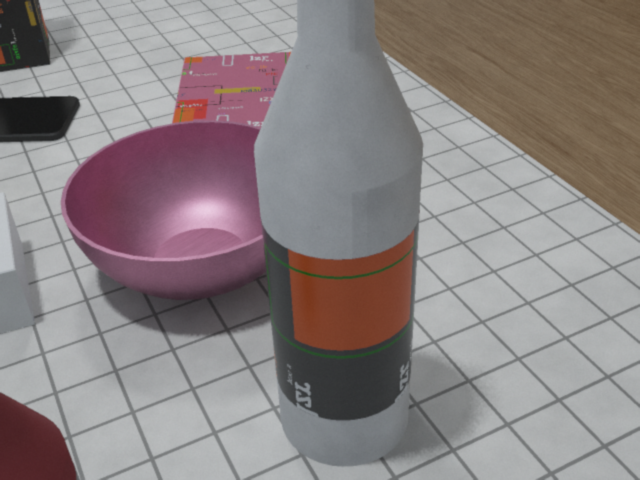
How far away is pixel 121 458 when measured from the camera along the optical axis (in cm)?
44.7

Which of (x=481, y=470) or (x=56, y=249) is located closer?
(x=481, y=470)

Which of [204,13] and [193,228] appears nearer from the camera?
[193,228]

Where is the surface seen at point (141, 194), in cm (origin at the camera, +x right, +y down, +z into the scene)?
(-13.9, -3.5, 60.7)

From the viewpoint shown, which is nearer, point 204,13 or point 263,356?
point 263,356

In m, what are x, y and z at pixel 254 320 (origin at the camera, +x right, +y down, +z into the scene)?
(-0.045, 0.055, 0.532)

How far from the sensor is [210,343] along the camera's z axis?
516 mm

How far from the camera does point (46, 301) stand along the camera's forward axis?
554 millimetres

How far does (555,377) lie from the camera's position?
48.3 cm

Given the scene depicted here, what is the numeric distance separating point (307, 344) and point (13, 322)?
9.73 inches

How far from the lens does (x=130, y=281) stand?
0.499 meters

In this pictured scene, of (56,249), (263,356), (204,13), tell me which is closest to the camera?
(263,356)

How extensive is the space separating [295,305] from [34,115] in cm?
48.9

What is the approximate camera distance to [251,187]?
2.011 feet

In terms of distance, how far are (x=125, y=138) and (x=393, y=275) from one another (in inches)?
12.10

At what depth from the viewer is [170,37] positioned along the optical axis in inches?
35.80

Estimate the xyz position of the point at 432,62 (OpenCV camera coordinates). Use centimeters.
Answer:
(33.0, -52.0, 229.4)

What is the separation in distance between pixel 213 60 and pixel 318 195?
0.544 metres

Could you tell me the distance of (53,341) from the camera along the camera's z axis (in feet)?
1.715

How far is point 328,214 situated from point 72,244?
338 millimetres

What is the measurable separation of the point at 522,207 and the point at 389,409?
0.871ft

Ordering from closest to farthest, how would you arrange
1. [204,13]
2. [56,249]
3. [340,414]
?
[340,414], [56,249], [204,13]

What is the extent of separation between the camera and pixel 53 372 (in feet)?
1.642
